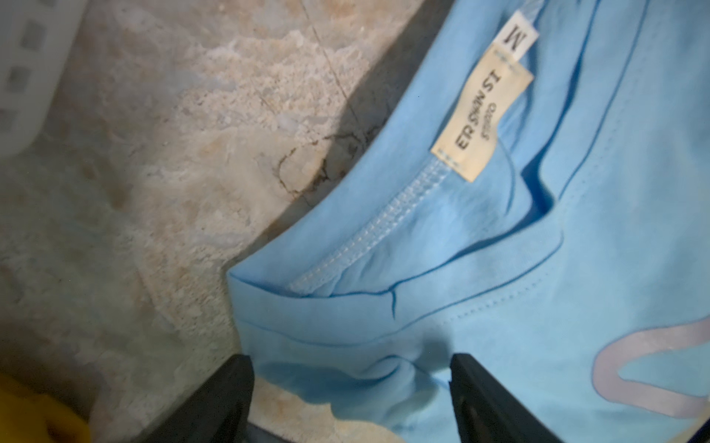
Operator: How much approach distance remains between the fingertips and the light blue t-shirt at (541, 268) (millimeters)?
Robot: 12 millimeters
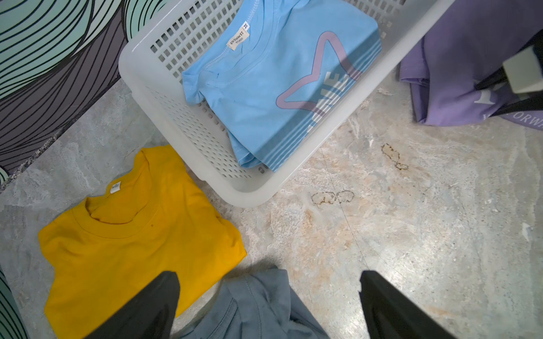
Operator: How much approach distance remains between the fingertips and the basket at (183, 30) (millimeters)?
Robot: 260 millimeters
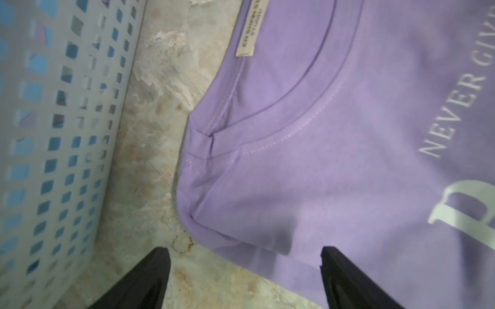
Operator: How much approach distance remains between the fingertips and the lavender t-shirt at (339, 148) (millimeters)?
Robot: 51 millimeters
